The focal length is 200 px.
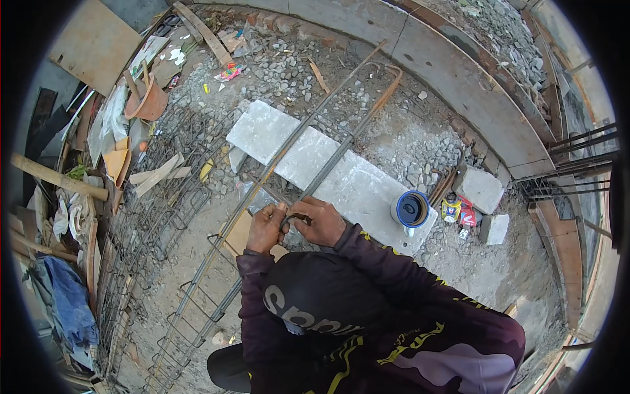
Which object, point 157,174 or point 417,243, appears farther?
point 157,174

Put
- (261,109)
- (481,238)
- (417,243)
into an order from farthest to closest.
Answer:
(481,238), (261,109), (417,243)

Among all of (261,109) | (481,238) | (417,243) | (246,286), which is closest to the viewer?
(246,286)

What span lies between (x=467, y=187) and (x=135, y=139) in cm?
148.4

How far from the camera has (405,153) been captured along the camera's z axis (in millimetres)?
651

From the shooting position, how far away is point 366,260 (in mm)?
362

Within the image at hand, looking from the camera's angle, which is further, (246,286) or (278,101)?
(278,101)

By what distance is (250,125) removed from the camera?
0.506m

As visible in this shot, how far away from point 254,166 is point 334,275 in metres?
0.554

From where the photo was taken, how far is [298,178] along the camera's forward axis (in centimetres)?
48.6

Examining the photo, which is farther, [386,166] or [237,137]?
[386,166]

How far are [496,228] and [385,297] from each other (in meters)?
0.580

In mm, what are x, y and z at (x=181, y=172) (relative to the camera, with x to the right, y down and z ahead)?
(-559, -124, 686)

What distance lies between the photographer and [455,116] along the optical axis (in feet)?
1.923

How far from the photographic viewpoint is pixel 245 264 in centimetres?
33.7

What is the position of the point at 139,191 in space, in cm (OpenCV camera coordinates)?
(-78.2, -4.7, 62.6)

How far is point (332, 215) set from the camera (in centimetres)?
37.2

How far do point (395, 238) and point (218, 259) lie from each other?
0.647 m

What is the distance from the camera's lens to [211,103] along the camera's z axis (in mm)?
732

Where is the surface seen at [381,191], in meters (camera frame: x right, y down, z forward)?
(0.152, -0.026, 0.466)

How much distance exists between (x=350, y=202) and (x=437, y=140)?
0.461 m

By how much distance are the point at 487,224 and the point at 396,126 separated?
522mm

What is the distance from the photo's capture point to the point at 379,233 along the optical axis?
1.517ft
